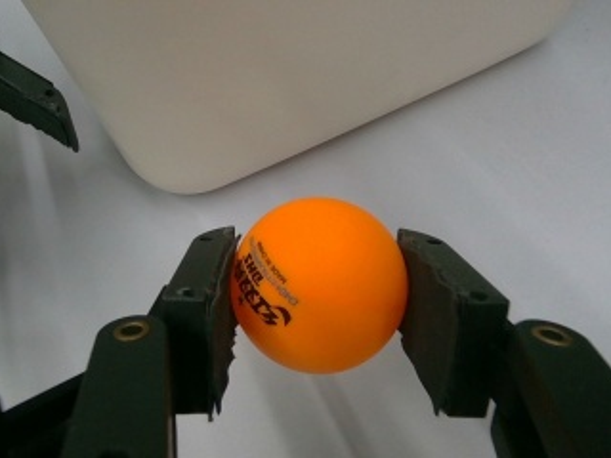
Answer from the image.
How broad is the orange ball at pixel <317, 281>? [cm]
3.2 centimeters.
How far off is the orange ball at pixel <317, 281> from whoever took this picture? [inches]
2.6 inches.
